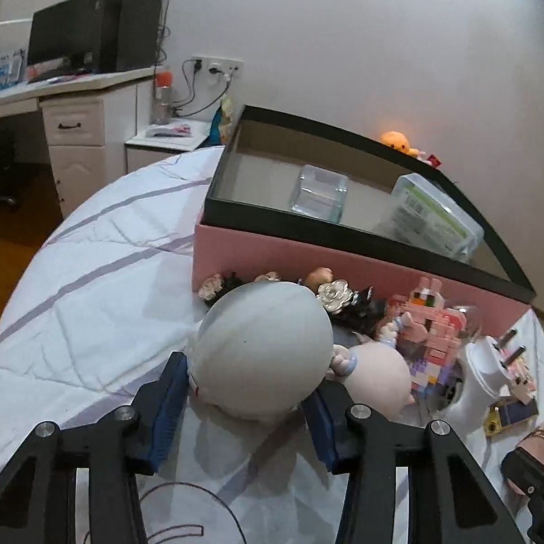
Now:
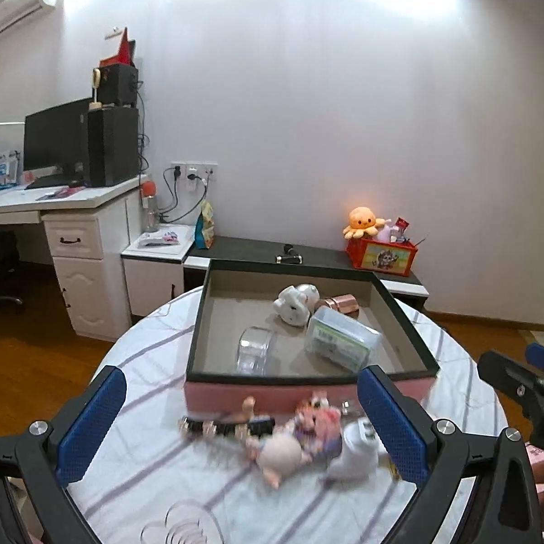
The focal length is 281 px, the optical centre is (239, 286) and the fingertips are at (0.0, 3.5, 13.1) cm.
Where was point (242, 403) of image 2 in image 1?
[308, 274]
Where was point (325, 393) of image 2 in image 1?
[438, 284]
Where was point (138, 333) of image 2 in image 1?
[129, 181]
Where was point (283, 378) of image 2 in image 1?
[383, 238]
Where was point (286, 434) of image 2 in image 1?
[388, 346]
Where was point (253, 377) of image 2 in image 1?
[333, 224]
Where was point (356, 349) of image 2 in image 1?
[452, 233]
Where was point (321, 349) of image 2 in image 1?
[402, 227]
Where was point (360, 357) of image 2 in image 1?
[453, 248]
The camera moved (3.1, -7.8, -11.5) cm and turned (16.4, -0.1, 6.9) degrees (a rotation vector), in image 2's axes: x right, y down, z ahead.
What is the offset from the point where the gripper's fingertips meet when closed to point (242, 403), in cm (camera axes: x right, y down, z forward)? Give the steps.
In image 1: (308, 274)
Lens distortion: small
Without the rotation = (308, 274) rotated by (-16.4, 0.1, -6.9) degrees = (313, 347)
Disparity in x = 313 - 242 = 71 px
Pixels from centre = 313 - 239 = 74 px
Depth = (focal length * move right - pixels from centre * move ahead) / disparity = (281 * 3.1 - 74 * (-11.5)) / 71 = (871.1 - (-851)) / 71 = 1722.1 / 71 = 24.3 cm
Right of the camera ≈ 0.3 cm
Down from the camera ≈ 10.7 cm
From the fingertips = (right, down, depth) - fingertips = (0.3, 10.7, 24.3) - (0.0, 3.5, 13.1) = (0.3, 7.2, 11.2) cm
Would the fingertips close on that exact spot? no
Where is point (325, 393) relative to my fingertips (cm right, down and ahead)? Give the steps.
In image 1: (438, 284)
Lens distortion: too large to triangulate
Depth by eye ≈ 24.3 cm
Right of the camera ≈ 8.1 cm
Down from the camera ≈ 10.1 cm
From the fingertips = (right, down, depth) - fingertips = (8.1, 10.1, 24.3) - (0.0, 3.5, 13.1) = (8.1, 6.6, 11.2) cm
Would the fingertips close on that exact spot? no
